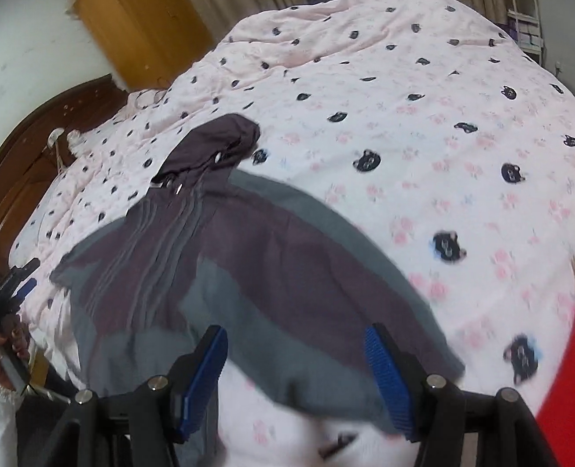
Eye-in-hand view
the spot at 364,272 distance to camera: 7.6 in
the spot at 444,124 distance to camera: 11.5 in
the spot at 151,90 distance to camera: 48.2 in
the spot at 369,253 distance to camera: 8.0 in
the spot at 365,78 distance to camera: 18.4 in
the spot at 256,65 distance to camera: 29.5 in
